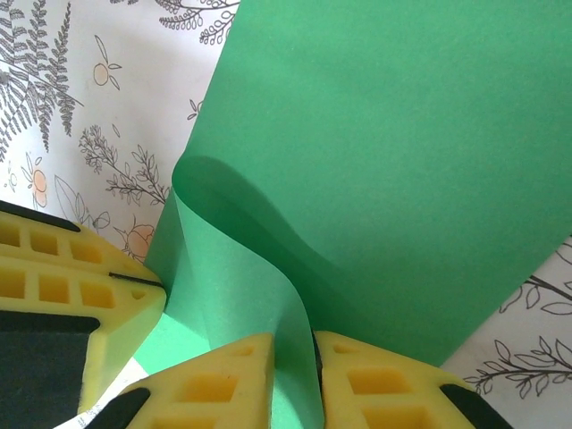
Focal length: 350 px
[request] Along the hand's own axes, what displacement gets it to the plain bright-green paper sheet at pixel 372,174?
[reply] It's 2.0 centimeters to the right, 4.4 centimeters up and 1.3 centimeters forward.
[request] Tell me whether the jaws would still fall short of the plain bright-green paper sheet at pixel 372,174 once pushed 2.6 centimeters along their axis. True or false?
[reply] False.
